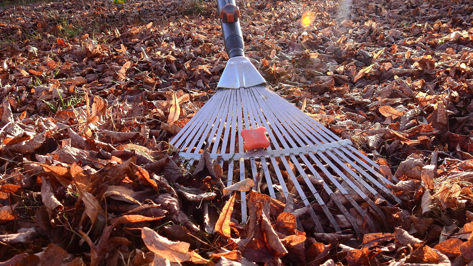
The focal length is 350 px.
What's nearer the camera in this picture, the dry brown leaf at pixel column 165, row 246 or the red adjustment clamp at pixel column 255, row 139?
dry brown leaf

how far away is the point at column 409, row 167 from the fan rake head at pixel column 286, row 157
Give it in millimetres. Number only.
209

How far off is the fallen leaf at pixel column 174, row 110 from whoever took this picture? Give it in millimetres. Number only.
746

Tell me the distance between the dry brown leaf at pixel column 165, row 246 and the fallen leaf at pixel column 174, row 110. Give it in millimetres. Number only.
389

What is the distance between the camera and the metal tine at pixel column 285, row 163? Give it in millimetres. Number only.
622

